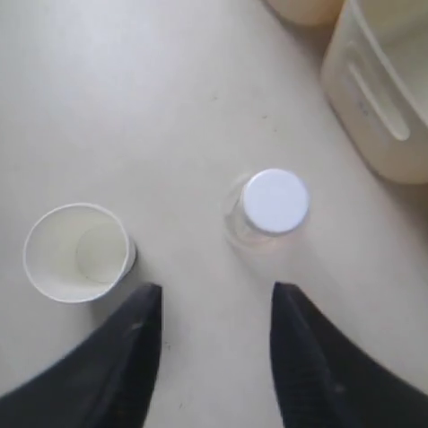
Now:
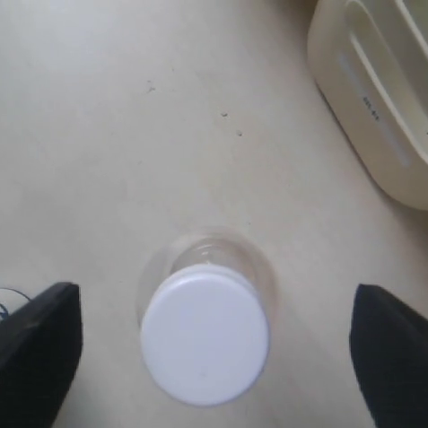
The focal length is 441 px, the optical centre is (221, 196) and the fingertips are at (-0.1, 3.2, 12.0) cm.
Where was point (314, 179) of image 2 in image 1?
[326, 163]
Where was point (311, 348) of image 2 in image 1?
[324, 277]
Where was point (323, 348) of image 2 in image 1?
[332, 278]
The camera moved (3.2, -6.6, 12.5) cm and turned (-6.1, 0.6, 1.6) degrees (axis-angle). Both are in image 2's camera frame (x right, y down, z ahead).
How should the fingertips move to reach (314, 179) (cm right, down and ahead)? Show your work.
Match in image 1: (326, 163)
Lens distortion: small
Without the rotation = (326, 163) rotated by (6.1, -0.6, -1.6) degrees = (321, 112)
Shift in y = 112 - 179 = -67 px
Pixels from centre = 112 - 196 = -84 px
Depth = (focal length * move down - pixels from centre * move ahead) / shift = (441 * (-6.6) - (-84) * 12.5) / (-67) = (-2910.6 - (-1050)) / (-67) = -1860.6 / (-67) = 27.8 cm
Right of the camera = (x - centre x) * depth / focal length = (314 - 221) * 27.8 / 441 = 5.9 cm
Down from the camera = (y - centre y) * depth / focal length = (179 - 196) * 27.8 / 441 = -1.1 cm
Offset = (right, down, depth) - fingertips = (5.9, -1.1, 27.8) - (-0.1, 3.2, 12.0) = (6.0, -4.3, 15.8) cm
Between the fingers? no
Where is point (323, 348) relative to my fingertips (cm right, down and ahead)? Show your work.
Match in image 1: (332, 278)
Lens distortion: small
Without the rotation = (332, 278) rotated by (6.1, -0.6, -1.6) degrees = (327, 227)
Shift in y = 227 - 348 = -121 px
Pixels from centre = 227 - 196 = 31 px
Depth = (focal length * move down - pixels from centre * move ahead) / shift = (441 * (-6.6) - 31 * 12.5) / (-121) = (-2910.6 - 387.5) / (-121) = -3298.1 / (-121) = 27.3 cm
Right of the camera = (x - centre x) * depth / focal length = (323 - 221) * 27.3 / 441 = 6.3 cm
Down from the camera = (y - centre y) * depth / focal length = (348 - 196) * 27.3 / 441 = 9.4 cm
Offset = (right, down, depth) - fingertips = (6.3, 9.4, 27.3) - (-0.1, 3.2, 12.0) = (6.4, 6.2, 15.3) cm
Between the fingers? no
